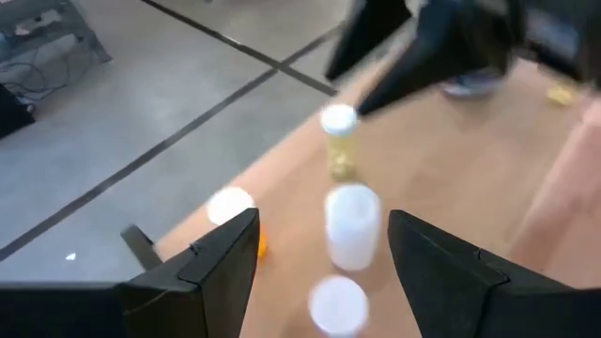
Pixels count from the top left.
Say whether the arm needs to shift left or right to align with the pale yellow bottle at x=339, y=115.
right
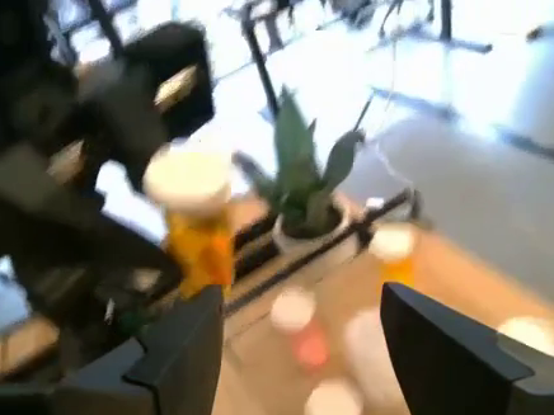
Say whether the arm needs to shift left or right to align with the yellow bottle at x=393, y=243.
right
